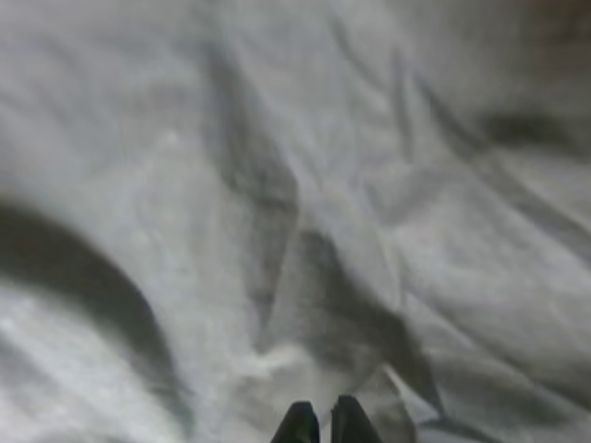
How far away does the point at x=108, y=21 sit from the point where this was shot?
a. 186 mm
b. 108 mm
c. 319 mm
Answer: a
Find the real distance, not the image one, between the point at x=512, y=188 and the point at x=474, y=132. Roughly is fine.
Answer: 21 mm
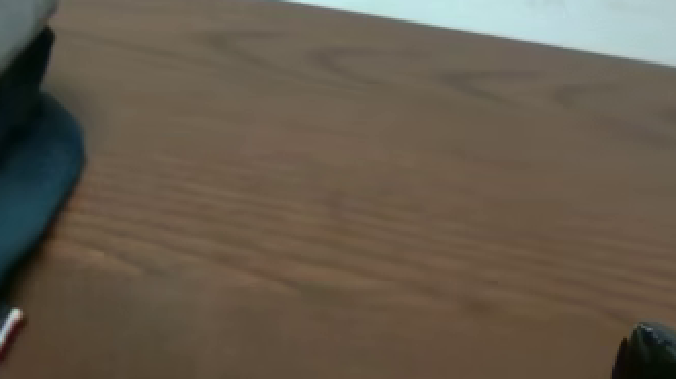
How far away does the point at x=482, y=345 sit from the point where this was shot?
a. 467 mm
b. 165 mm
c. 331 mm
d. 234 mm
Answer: c
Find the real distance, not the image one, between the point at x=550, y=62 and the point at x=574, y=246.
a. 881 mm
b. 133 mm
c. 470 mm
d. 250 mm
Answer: d
